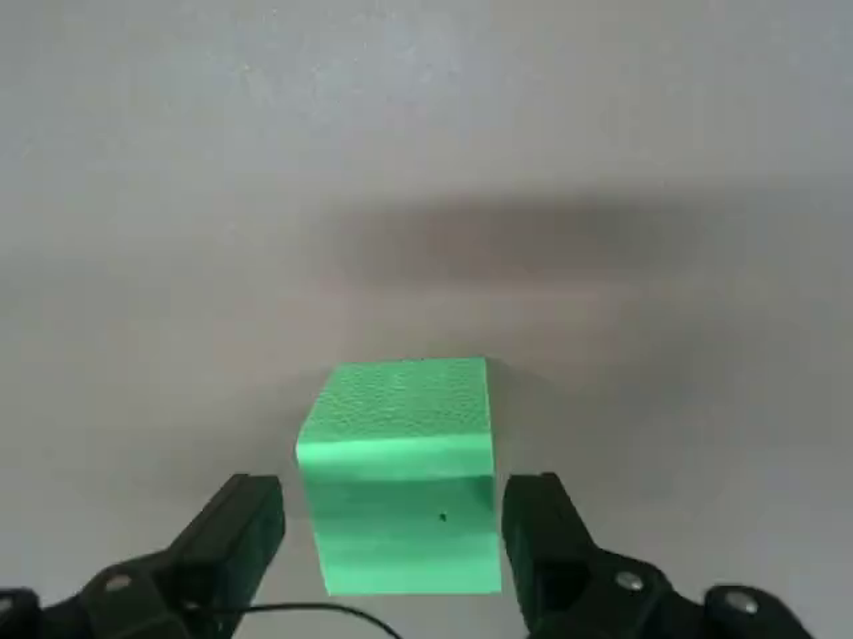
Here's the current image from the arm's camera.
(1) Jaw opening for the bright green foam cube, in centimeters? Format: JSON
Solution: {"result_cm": 6.0}
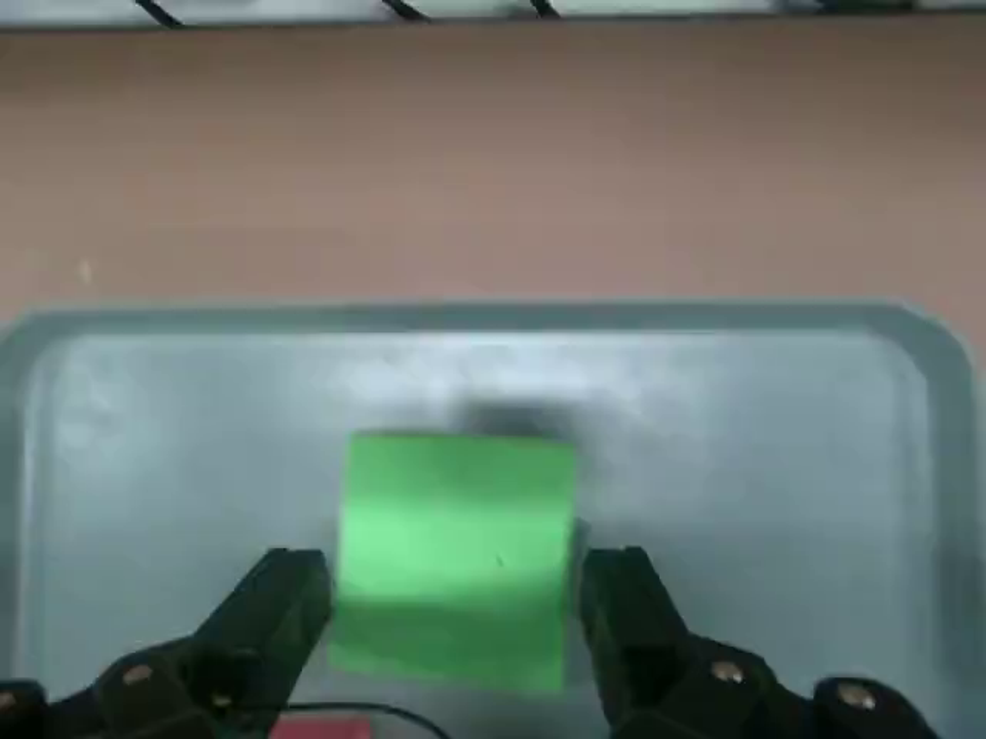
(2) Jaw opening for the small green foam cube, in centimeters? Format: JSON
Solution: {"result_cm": 5.8}
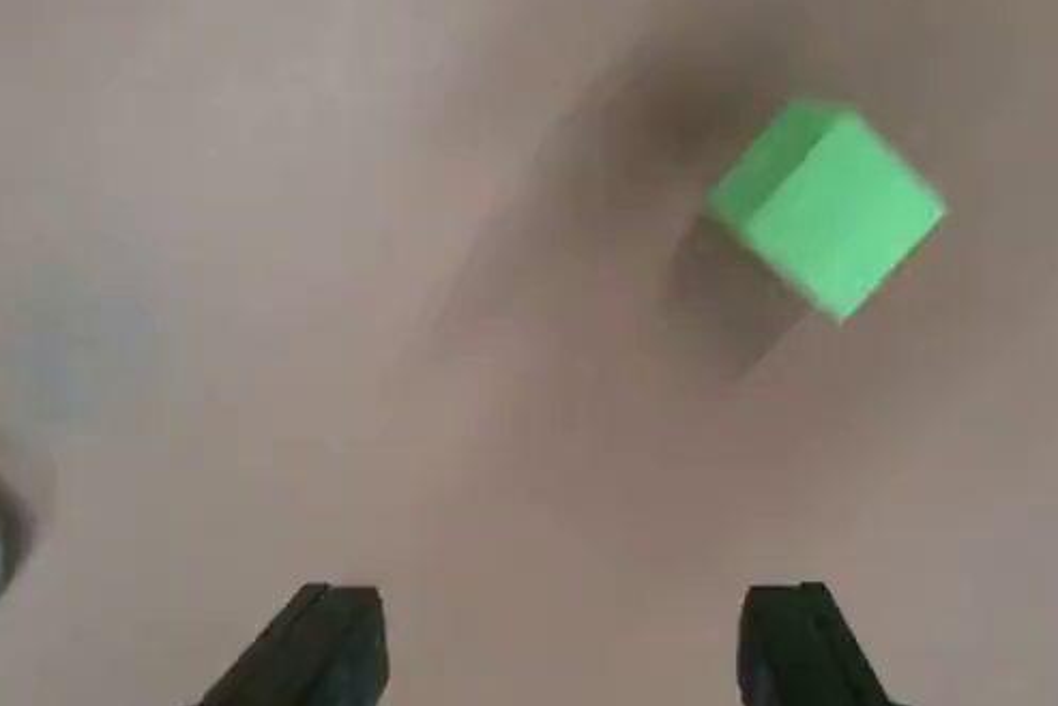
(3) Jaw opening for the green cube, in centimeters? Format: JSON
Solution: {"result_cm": 7.8}
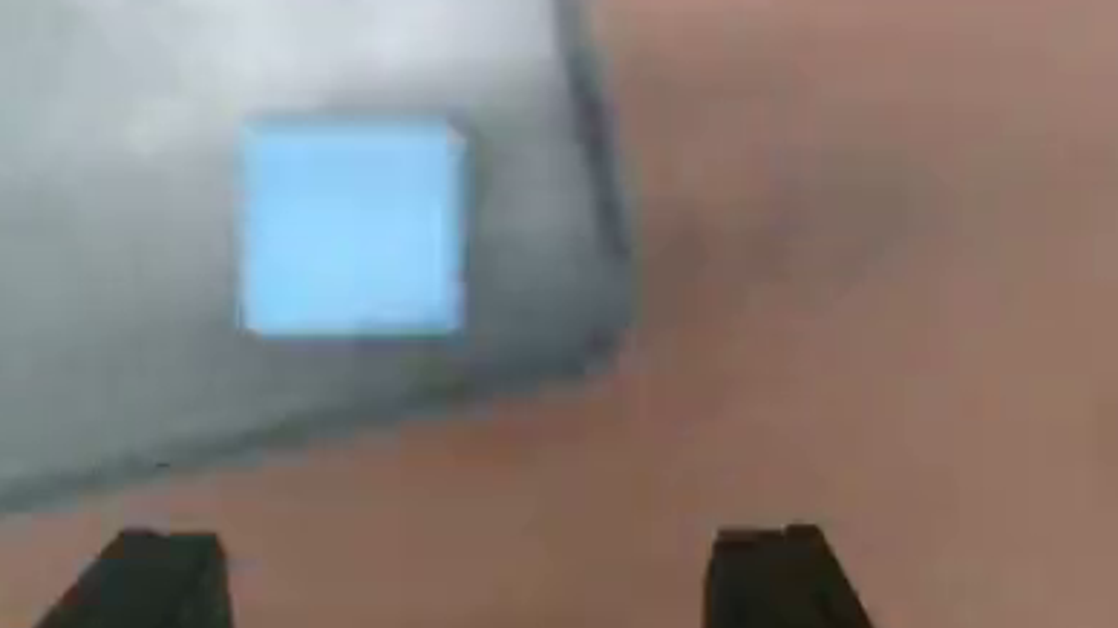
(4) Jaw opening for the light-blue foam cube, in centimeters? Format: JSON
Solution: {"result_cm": 6.4}
